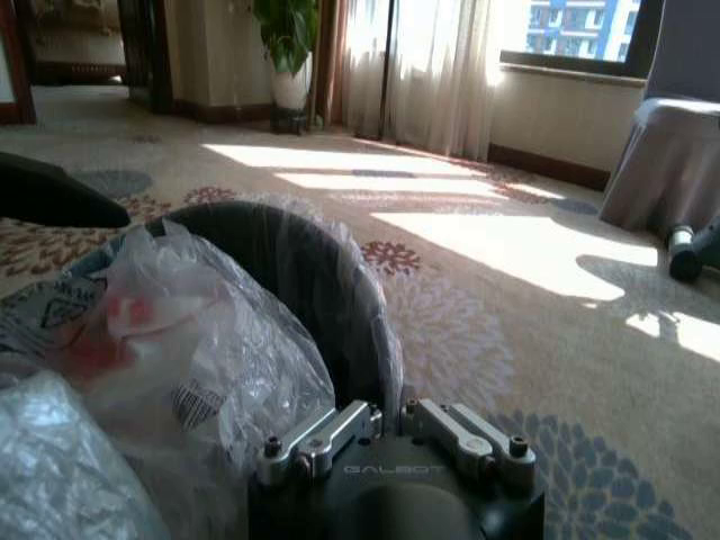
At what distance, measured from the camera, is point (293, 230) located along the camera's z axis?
23.4cm

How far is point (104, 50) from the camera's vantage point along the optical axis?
12.217 feet

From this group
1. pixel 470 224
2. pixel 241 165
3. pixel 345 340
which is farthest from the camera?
pixel 241 165

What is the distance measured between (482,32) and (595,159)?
0.956 m

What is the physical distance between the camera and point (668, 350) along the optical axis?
963mm

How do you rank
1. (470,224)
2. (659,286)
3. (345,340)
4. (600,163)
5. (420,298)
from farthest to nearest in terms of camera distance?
(600,163) → (470,224) → (659,286) → (420,298) → (345,340)

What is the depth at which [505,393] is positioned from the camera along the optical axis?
78.3 centimetres

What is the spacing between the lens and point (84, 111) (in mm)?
2657

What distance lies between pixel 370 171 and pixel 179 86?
1817 millimetres

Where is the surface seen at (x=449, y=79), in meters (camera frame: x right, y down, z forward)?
(0.596, -1.040, 2.568)

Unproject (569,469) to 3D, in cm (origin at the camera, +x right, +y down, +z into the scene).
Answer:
(36.4, 25.8, 64.6)

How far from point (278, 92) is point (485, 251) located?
1.882 meters

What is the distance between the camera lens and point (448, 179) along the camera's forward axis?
209.8 cm

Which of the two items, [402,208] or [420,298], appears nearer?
[420,298]

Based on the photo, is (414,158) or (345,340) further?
(414,158)

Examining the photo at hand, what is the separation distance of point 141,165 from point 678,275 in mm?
2323

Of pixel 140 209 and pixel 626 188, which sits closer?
pixel 140 209

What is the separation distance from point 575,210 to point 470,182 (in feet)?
1.780

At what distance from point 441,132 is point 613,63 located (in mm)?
1089

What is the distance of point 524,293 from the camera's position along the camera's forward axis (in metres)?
1.134

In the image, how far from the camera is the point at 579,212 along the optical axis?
186.3 centimetres

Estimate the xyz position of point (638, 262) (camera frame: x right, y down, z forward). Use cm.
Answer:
(105.1, -4.0, 139.6)

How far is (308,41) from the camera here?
257.6 cm
